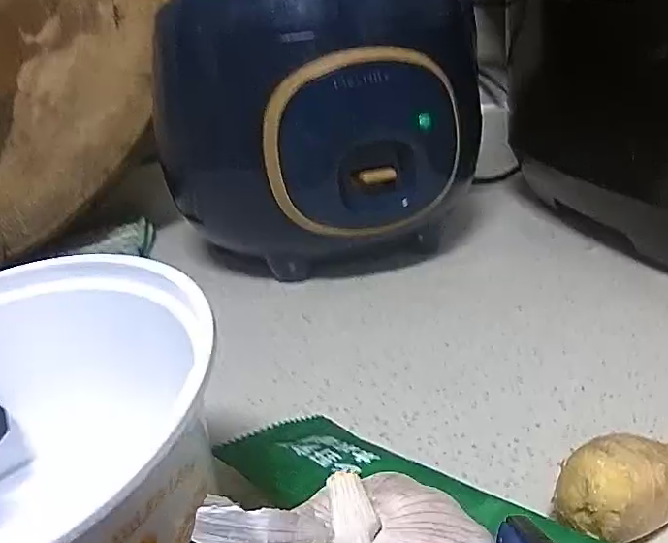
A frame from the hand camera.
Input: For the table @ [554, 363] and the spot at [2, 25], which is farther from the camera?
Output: The spot at [2, 25]
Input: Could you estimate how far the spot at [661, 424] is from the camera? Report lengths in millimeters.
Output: 264 mm
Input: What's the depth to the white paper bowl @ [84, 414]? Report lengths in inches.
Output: 9.5 in
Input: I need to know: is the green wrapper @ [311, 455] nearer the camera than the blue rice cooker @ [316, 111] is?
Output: Yes
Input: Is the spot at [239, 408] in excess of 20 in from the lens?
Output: No
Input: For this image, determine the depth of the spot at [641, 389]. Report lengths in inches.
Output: 11.4 in
